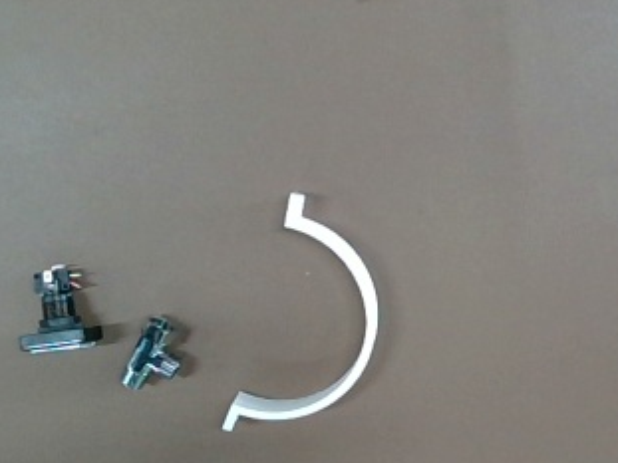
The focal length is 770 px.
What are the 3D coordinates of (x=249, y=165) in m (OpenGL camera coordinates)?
(-0.043, 0.049, -0.607)

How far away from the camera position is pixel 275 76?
59.6 centimetres

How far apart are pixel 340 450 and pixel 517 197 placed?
0.815ft

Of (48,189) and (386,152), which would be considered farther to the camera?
(48,189)

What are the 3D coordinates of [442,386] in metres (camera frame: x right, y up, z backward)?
(0.107, -0.124, -0.603)

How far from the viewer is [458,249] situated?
1.933ft

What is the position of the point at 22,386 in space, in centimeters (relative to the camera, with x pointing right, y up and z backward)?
(-22.8, -12.7, -65.7)

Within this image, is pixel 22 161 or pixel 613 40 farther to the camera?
pixel 22 161

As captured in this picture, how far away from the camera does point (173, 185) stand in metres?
0.62

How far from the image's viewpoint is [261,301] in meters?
0.62

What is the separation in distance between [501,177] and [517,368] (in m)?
0.15

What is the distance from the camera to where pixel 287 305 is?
61.5 centimetres

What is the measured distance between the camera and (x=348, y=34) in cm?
58.4

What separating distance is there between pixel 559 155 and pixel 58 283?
397 mm

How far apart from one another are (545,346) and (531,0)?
0.864 feet

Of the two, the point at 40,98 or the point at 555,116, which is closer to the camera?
the point at 555,116

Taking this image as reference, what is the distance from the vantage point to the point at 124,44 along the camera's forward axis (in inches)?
24.05

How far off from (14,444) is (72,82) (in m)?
0.30

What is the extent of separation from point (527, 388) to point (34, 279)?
0.39 m

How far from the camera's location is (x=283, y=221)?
608 millimetres

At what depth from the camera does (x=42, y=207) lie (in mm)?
636
